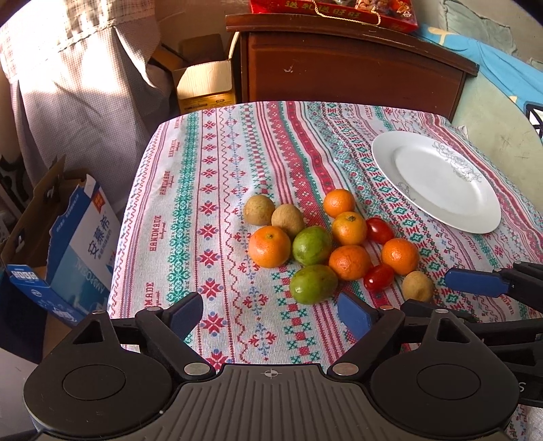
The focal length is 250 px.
the small brown fruit located at (259,209) width across - 24 mm
the white plate located at (428,172) → the cardboard box located at (57,254) length - 555 mm
the white plate depth value - 287 mm
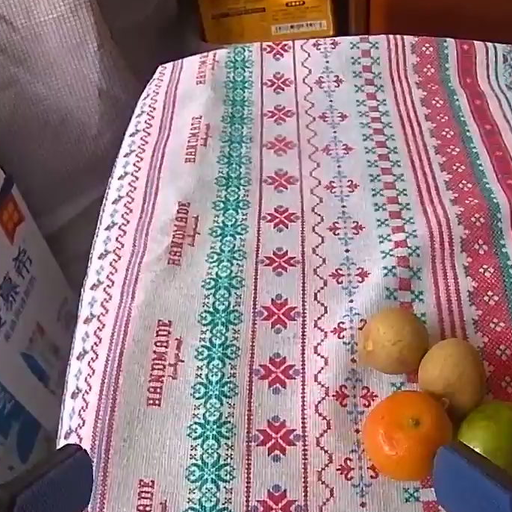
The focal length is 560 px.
the small brown fruit located at (394,340) depth value - 207 mm
